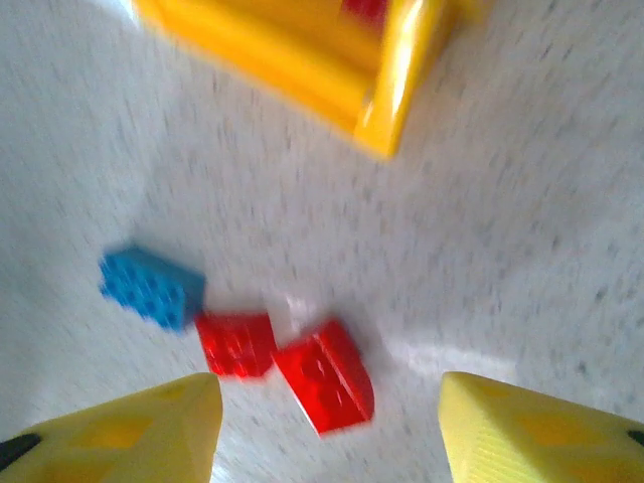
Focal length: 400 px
- Is the target, the blue brick near (148, 284), left or right of where the fingers are?
- left
- Along the direction of approach, how far does the blue brick near (148, 284) lie ahead of the tips?
- roughly 4.7 inches
- What is the depth value of the red lego near (323, 369)?
- roughly 7.2 inches
